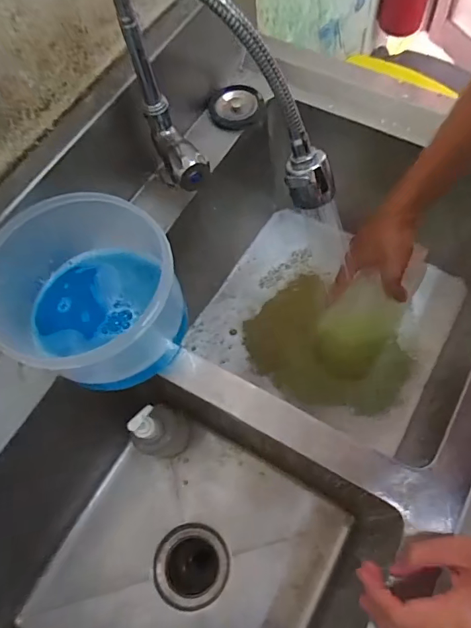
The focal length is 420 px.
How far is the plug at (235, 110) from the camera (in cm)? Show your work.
Endpoints: (207, 107), (264, 107)
True size ≈ 8.1 cm
Size in pixels = 264 - 207 = 57 px
Depth = focal length * true size / size in pixels = 420 * 8.1 / 57 = 59.7 cm
